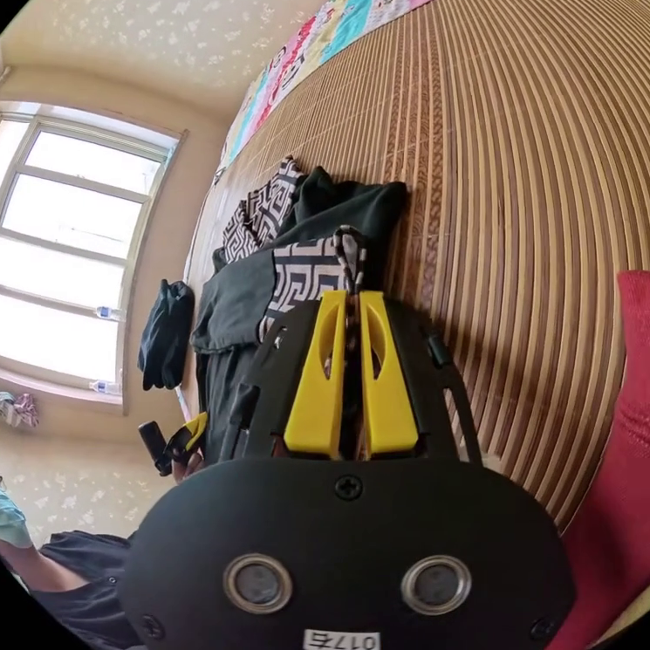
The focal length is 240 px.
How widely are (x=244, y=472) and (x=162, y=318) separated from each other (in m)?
0.908

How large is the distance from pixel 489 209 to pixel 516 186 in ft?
0.080

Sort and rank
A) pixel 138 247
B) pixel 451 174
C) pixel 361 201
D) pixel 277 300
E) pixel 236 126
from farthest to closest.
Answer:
1. pixel 138 247
2. pixel 236 126
3. pixel 277 300
4. pixel 361 201
5. pixel 451 174

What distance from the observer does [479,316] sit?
0.404ft

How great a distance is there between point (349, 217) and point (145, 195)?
193.4 cm

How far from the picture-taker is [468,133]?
0.416ft

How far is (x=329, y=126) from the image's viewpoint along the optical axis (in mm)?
275

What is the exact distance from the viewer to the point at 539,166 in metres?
0.089

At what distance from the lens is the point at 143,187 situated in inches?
52.73

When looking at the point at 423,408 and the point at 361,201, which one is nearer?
the point at 423,408

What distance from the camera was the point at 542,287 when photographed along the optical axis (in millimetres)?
95

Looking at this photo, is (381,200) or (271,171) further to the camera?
(271,171)

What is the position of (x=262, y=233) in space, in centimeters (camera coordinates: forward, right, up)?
(36.2, -10.2, 14.3)

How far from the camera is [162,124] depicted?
112.2 centimetres

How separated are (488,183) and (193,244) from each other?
1245 millimetres

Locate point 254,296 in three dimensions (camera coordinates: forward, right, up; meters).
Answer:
(0.300, -0.090, 0.035)

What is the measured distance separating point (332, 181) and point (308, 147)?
0.483 feet

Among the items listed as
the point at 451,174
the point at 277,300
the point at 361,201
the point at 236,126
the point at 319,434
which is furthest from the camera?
the point at 236,126

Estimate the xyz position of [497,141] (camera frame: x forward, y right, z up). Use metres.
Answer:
(0.109, 0.118, 0.124)

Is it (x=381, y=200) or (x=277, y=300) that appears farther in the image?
(x=277, y=300)

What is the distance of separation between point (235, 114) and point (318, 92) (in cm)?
155.1

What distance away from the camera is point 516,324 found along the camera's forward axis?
0.105 m

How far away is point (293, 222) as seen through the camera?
0.285 m
